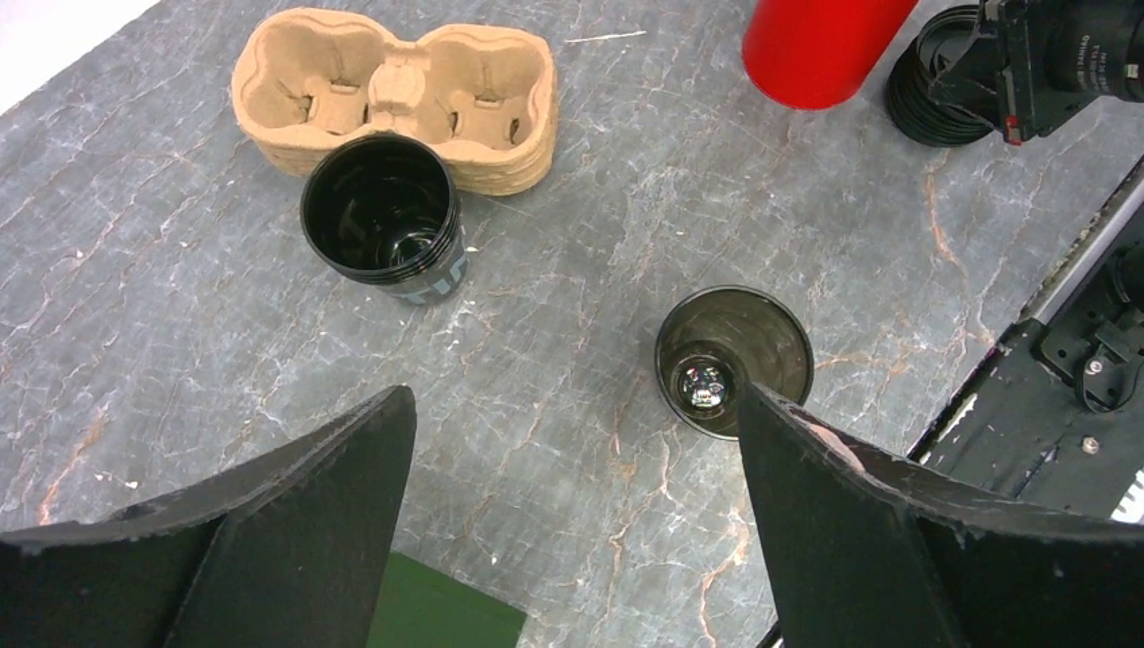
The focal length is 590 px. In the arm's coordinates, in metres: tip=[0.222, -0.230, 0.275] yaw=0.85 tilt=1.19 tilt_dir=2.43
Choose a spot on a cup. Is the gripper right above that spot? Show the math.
Cup: pixel (379, 196)
Going straight down, the gripper lands at: (585, 467)
Error right in the image ≈ -0.133 m
Error up in the image ≈ 0.171 m
Image right, in the arm's axes = (cos(yaw), sin(yaw)) = (cos(0.85), sin(0.85)) = (0.660, 0.751)
Image up, in the arm's axes = (-sin(yaw), cos(yaw)) = (-0.751, 0.660)
Move = error right × image right + error up × image up = -0.133 × (0.660, 0.751) + 0.171 × (-0.751, 0.660) = (-0.216, 0.013) m
Target = tip + move = (0.222, -0.230) + (-0.216, 0.013) = (0.006, -0.217) m
Length of the move = √((-0.216)² + 0.013²) = 0.216 m
Lined up (within 0.02 m)? 0.216 ≥ 0.02, so no
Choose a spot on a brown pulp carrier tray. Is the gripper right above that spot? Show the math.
Brown pulp carrier tray: pixel (331, 81)
Going straight down, the gripper lands at: (585, 467)
Error right in the image ≈ -0.186 m
Error up in the image ≈ 0.278 m
Image right, in the arm's axes = (cos(yaw), sin(yaw)) = (cos(0.85), sin(0.85)) = (0.660, 0.751)
Image up, in the arm's axes = (-sin(yaw), cos(yaw)) = (-0.751, 0.660)
Move = error right × image right + error up × image up = -0.186 × (0.660, 0.751) + 0.278 × (-0.751, 0.660) = (-0.332, 0.044) m
Target = tip + move = (0.222, -0.230) + (-0.332, 0.044) = (-0.110, -0.186) m
Length of the move = √((-0.332)² + 0.044²) = 0.335 m
Lined up (within 0.02 m)? 0.335 ≥ 0.02, so no
